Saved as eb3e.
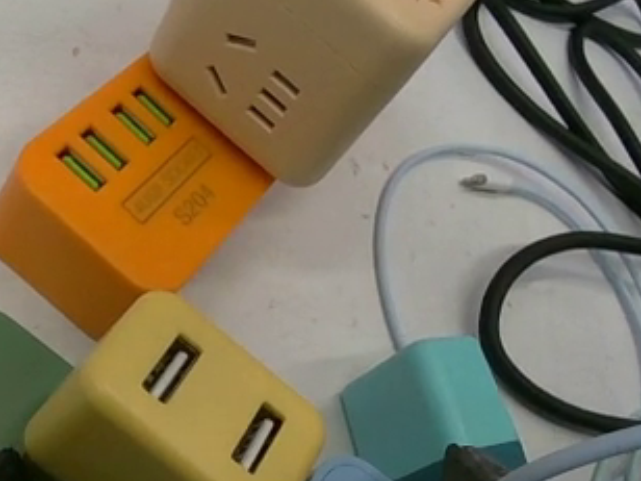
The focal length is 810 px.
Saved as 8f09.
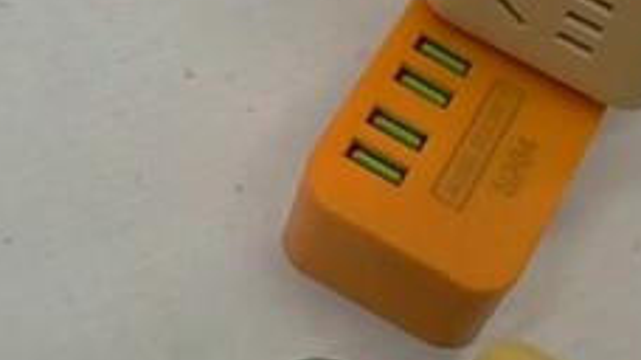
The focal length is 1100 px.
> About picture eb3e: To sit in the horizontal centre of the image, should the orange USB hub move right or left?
right
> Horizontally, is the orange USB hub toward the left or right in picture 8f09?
right
